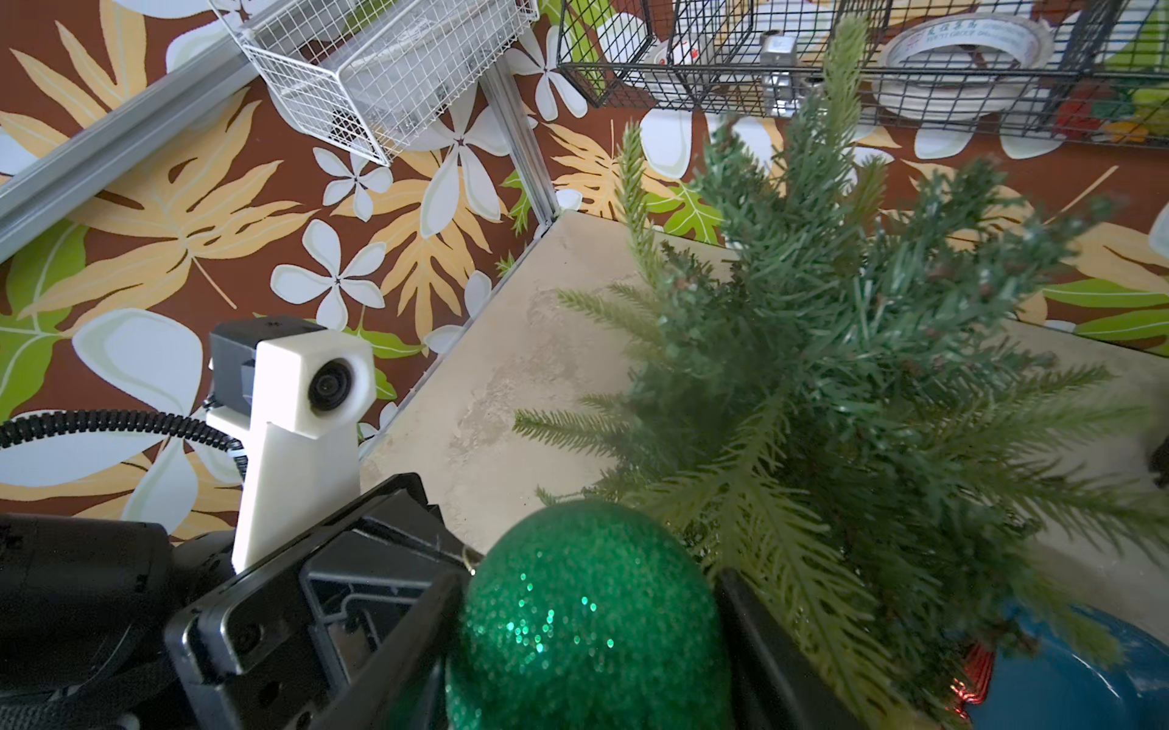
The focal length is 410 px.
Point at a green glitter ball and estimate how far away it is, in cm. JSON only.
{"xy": [590, 632], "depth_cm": 6.9}
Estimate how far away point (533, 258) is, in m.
0.74
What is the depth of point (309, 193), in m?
0.50
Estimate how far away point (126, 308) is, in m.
0.40
